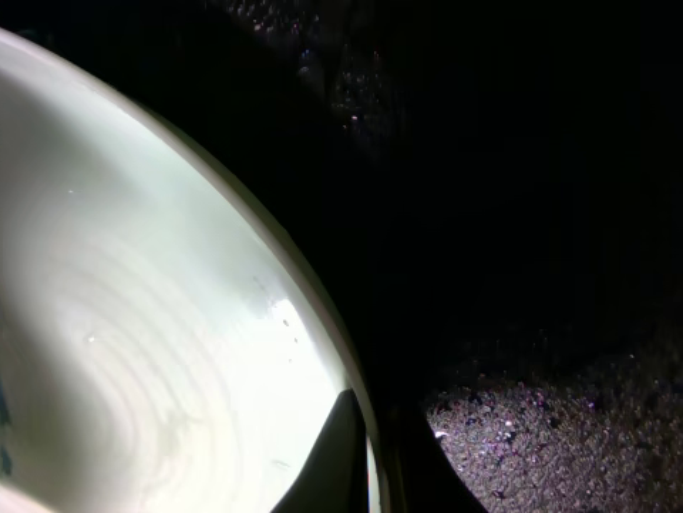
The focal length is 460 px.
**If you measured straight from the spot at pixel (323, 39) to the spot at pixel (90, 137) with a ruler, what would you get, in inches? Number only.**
2.0

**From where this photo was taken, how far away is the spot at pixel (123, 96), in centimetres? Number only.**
9.0

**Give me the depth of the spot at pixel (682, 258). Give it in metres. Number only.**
0.073

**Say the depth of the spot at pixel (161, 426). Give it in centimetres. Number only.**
11.4

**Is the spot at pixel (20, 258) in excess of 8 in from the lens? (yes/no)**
no

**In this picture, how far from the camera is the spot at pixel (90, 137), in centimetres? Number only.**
9.4

